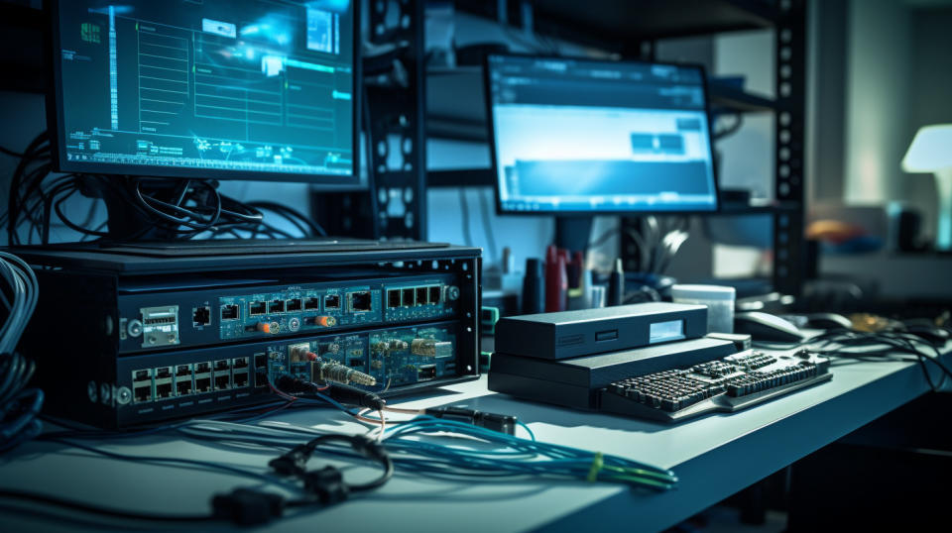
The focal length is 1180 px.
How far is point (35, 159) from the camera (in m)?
1.618
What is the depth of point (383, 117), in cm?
196.2
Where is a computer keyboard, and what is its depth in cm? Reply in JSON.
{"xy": [713, 385], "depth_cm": 138.0}
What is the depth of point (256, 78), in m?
1.534
